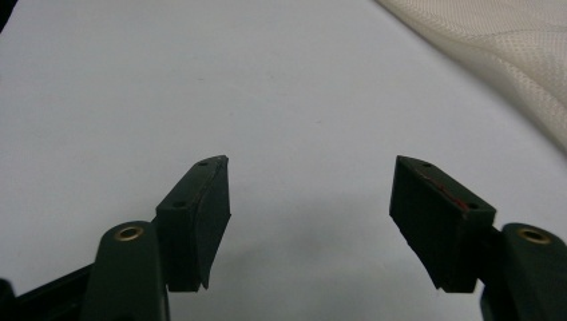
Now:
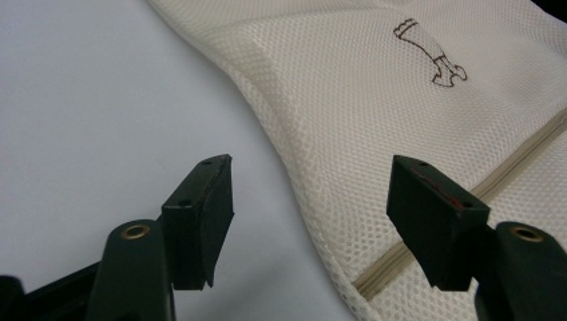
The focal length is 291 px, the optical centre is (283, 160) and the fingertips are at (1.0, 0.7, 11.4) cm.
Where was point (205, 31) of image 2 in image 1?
[475, 37]
